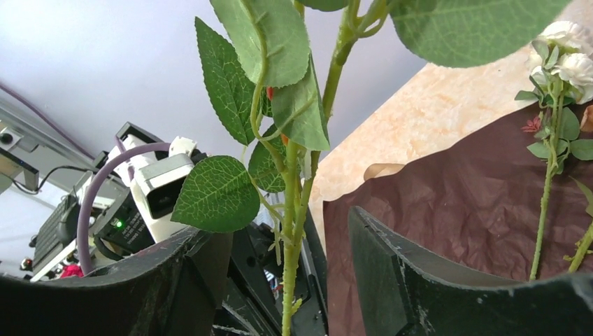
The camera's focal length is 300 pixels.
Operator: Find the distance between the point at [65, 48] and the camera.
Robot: 63.4 cm
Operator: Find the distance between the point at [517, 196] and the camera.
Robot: 39.5 cm
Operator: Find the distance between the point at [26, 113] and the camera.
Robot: 67.8 cm
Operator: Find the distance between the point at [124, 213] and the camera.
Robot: 27.6 cm
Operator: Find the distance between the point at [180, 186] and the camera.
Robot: 22.9 cm
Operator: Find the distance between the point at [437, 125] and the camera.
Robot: 58.2 cm
